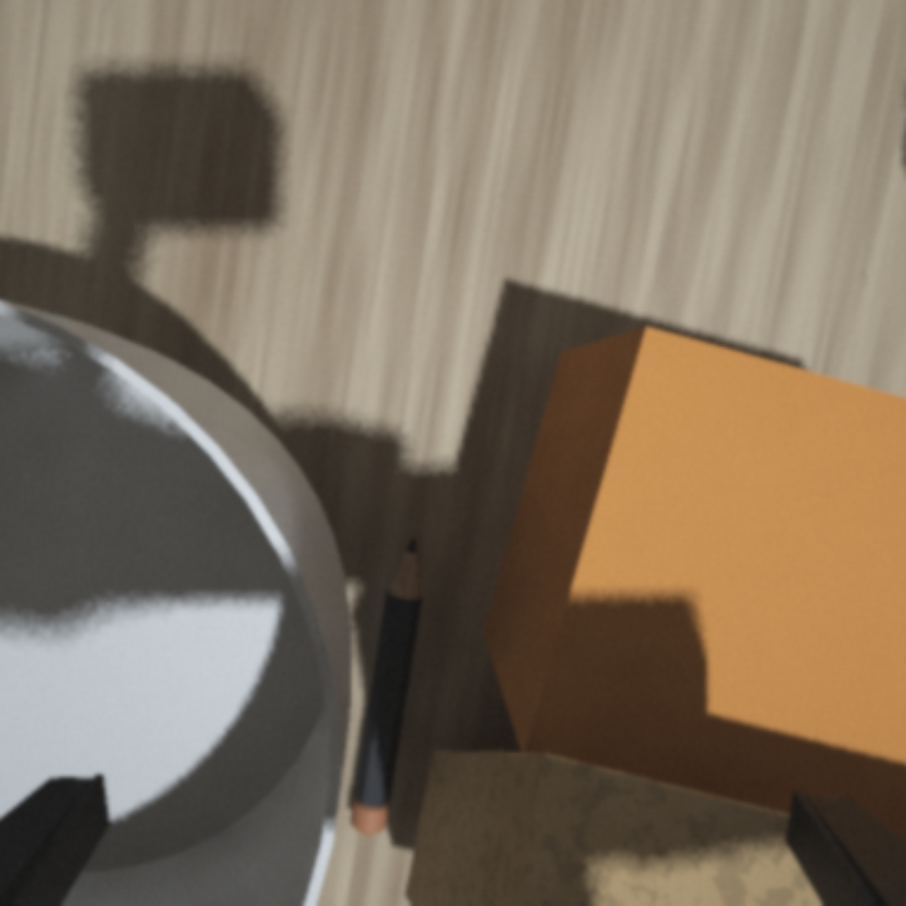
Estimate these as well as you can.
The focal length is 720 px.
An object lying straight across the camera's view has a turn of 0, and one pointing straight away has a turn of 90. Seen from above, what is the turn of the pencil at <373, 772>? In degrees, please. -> 81
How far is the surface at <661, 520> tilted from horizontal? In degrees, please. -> 0
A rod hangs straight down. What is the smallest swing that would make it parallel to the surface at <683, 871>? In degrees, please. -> 62
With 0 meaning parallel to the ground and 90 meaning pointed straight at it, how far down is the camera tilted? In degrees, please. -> 84
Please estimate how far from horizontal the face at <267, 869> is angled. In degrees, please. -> 86
